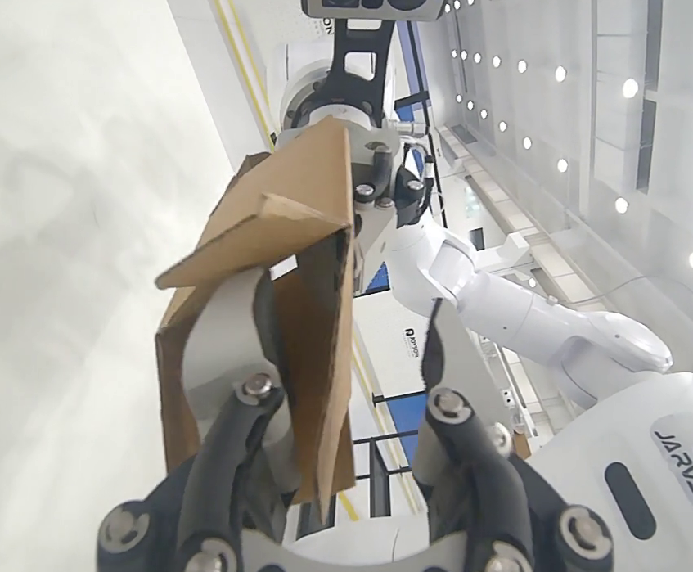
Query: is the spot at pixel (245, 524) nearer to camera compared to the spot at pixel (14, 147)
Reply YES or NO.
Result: YES.
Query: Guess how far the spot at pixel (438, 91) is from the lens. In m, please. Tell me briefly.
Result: From the viewpoint of this photo, the spot at pixel (438, 91) is 6.72 m away.
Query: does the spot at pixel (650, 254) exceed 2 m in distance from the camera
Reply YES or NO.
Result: YES.
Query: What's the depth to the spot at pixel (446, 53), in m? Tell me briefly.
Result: Measured from the camera, the spot at pixel (446, 53) is 6.47 m away.
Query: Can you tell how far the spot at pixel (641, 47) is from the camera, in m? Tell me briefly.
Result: From the lens, the spot at pixel (641, 47) is about 3.91 m away.
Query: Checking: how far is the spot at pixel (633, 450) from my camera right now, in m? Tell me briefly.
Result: From the lens, the spot at pixel (633, 450) is about 0.33 m away.
